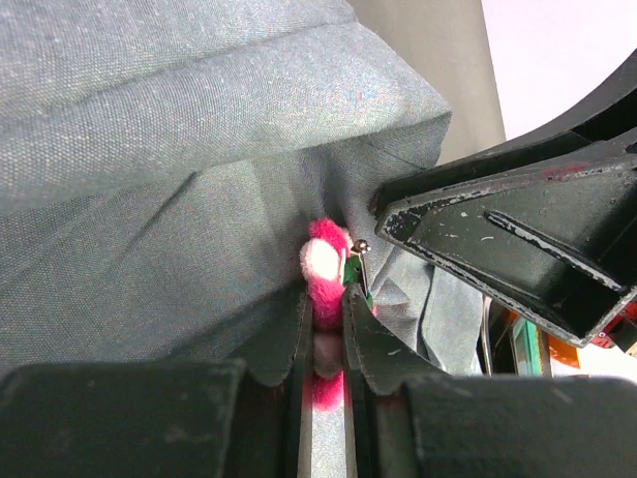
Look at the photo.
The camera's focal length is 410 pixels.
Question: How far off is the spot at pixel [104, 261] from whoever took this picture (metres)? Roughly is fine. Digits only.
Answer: 0.10

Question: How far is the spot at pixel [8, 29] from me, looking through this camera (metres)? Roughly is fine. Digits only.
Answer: 0.07

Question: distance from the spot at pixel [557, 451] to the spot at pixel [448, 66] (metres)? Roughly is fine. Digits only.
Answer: 0.38

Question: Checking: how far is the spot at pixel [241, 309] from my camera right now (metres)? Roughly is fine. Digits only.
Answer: 0.13

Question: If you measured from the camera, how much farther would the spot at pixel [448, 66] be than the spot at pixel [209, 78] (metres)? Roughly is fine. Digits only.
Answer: 0.27

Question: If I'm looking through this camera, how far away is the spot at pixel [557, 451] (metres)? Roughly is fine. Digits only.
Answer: 0.03

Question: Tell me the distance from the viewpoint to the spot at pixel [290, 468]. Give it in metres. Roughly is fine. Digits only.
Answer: 0.07

